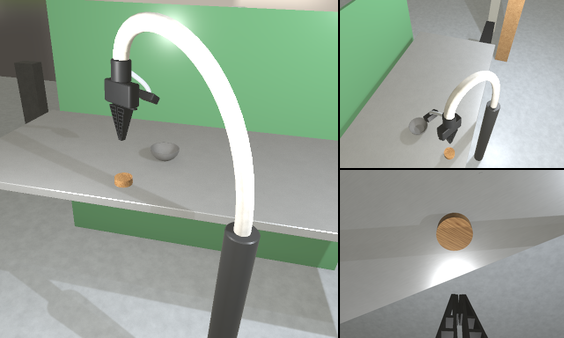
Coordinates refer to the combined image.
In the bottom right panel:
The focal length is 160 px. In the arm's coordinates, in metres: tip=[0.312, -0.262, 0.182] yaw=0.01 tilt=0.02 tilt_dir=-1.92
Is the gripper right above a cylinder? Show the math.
Cylinder: at (454, 231)
Spot straight below the gripper: (455, 236)
Error right in the image ≈ -0.002 m
Error up in the image ≈ 0.008 m
Image right, in the arm's axes = (cos(yaw), sin(yaw)) = (cos(0.01), sin(0.01)) = (1.000, 0.010)
Image up, in the arm's axes = (-sin(yaw), cos(yaw)) = (-0.010, 1.000)
Move = error right × image right + error up × image up = -0.002 × (1.000, 0.010) + 0.008 × (-0.010, 1.000) = (-0.002, 0.008) m
Target = tip + move = (0.312, -0.262) + (-0.002, 0.008) = (0.310, -0.254) m
Length of the move = √((-0.002)² + 0.008²) = 0.008 m
Lined up (within 0.02 m)? 0.008 < 0.02, so yes
